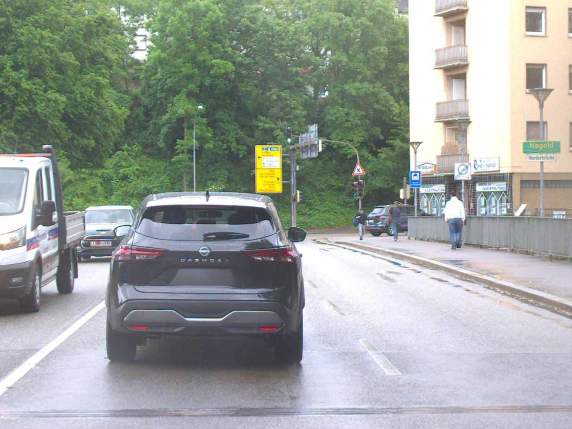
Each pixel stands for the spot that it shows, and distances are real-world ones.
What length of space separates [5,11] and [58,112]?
6.32m

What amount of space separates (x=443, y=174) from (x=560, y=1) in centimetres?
1212

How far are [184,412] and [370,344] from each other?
173 inches

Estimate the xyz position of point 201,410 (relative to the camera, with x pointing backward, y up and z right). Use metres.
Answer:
(-10.24, -1.45, -0.63)

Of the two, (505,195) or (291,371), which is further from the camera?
(505,195)

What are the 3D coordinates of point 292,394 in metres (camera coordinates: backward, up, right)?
(-11.33, -1.47, 0.06)

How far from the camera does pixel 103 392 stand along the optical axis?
11.0m

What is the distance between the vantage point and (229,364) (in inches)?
475

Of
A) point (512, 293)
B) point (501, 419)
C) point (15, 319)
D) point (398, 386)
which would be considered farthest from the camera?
point (512, 293)

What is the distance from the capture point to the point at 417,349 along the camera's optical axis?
1440 cm

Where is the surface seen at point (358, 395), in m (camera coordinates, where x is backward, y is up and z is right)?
(-11.08, -1.45, 0.58)

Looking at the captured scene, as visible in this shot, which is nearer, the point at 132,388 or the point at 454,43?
the point at 132,388

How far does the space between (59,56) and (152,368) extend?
56.4 m

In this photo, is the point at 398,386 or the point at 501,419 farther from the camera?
the point at 398,386

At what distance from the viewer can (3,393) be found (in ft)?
35.6

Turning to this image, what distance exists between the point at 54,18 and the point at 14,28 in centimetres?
282

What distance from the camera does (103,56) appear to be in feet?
236

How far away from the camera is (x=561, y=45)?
69.4m

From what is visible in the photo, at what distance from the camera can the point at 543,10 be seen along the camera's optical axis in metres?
69.2

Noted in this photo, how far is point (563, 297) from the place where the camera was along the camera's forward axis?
20692 millimetres

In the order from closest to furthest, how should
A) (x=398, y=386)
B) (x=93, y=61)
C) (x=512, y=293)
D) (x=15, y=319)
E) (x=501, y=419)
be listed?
(x=501, y=419) → (x=398, y=386) → (x=15, y=319) → (x=512, y=293) → (x=93, y=61)

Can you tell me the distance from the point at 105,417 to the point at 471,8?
211 feet

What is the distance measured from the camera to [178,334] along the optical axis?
1180 centimetres
